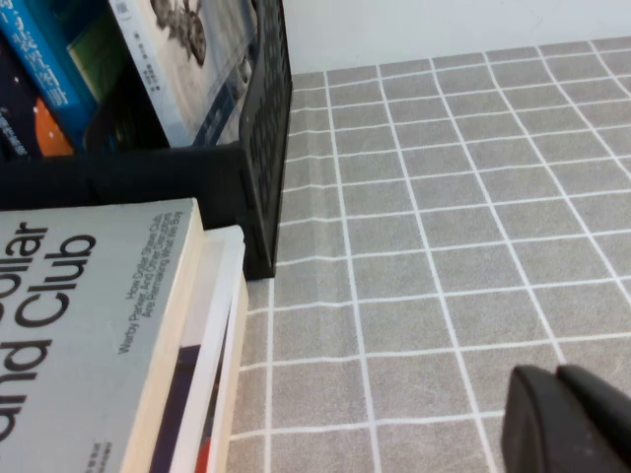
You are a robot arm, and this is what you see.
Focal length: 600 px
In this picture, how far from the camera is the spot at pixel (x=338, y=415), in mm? 303 millimetres.
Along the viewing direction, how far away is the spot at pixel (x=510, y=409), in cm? 11.6 centimetres.
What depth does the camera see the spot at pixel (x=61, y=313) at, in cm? 26.9 centimetres.
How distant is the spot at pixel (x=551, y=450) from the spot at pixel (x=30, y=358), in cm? 22.5 centimetres.
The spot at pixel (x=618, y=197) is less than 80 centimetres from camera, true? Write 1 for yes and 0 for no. 1
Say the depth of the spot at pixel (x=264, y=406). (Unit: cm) 30.9 centimetres.
